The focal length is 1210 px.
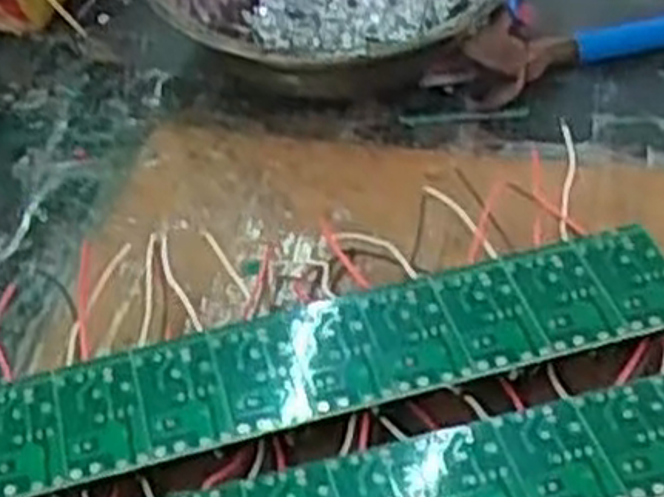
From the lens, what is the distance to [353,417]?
30.0cm

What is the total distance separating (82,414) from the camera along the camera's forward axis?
0.303m

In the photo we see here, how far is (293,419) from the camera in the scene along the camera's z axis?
29.5cm

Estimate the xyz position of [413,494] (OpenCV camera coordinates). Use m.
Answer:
(0.018, 0.056, 0.278)

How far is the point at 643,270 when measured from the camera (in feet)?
1.062

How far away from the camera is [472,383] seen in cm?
30.4

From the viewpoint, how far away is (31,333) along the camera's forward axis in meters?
0.346

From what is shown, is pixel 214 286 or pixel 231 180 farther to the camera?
pixel 231 180

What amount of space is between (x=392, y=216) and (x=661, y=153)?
0.289 ft

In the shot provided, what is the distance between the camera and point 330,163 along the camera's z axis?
0.385 meters

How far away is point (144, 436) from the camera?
29.5cm

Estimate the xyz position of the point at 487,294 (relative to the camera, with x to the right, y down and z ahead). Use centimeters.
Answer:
(4.1, 1.2, 32.1)

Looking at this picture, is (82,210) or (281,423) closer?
(281,423)

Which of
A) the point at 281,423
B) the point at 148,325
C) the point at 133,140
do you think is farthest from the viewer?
the point at 133,140

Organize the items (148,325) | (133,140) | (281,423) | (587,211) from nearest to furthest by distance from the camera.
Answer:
(281,423) < (148,325) < (587,211) < (133,140)

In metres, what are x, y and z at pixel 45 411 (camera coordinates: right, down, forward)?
(-0.072, 0.041, 0.304)

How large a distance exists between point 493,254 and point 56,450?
0.128 metres

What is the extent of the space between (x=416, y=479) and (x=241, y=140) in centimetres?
15.2

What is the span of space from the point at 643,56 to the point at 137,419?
0.719ft

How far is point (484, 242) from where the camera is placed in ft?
1.119

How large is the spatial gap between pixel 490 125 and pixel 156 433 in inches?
6.38

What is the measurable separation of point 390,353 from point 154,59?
0.175m
